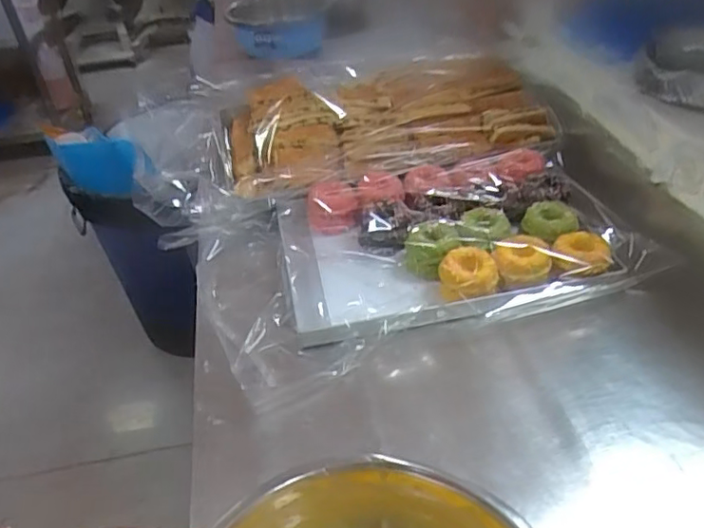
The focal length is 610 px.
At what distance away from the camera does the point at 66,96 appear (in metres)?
1.871

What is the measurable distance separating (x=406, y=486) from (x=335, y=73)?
34.01 inches

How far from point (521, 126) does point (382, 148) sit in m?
0.235

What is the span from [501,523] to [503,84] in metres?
0.831

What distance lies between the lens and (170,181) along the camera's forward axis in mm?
837

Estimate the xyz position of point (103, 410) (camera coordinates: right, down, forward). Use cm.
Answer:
(-66.2, 39.0, 160.8)

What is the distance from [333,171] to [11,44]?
4.021 ft

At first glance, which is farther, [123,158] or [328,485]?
[123,158]

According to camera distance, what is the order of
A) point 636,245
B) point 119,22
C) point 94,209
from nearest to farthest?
point 636,245 < point 94,209 < point 119,22

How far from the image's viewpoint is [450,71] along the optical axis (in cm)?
104.1

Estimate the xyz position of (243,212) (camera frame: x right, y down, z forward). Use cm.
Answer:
(-15.5, -7.4, 86.7)

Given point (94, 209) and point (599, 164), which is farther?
point (94, 209)

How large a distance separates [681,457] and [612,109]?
0.644 m

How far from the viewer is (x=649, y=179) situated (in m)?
0.938

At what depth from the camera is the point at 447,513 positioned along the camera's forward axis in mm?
344

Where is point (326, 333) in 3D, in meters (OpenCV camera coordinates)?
(-0.031, 0.084, 0.727)

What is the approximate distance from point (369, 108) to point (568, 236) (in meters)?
0.370

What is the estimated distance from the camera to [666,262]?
2.502 ft

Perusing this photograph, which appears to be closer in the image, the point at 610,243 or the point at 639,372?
the point at 639,372

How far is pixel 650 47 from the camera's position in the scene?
0.978 metres

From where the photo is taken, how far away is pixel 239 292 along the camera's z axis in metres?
0.809

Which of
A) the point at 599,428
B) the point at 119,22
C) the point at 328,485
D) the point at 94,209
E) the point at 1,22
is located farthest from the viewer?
the point at 119,22

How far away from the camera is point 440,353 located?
2.462 feet
